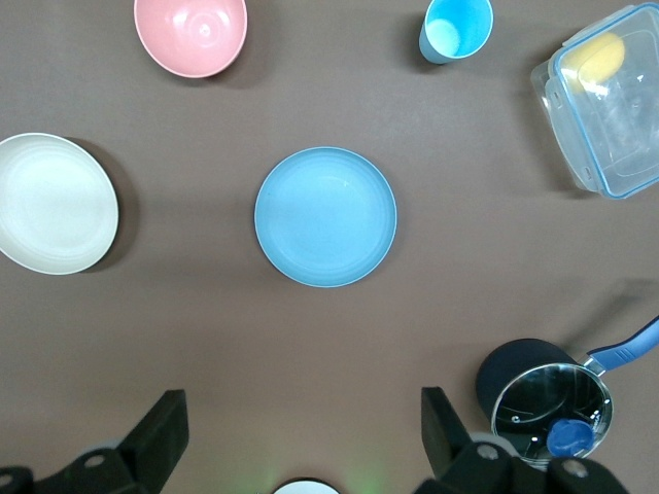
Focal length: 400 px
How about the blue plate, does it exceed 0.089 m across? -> Yes.
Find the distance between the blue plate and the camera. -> About 0.569 m.
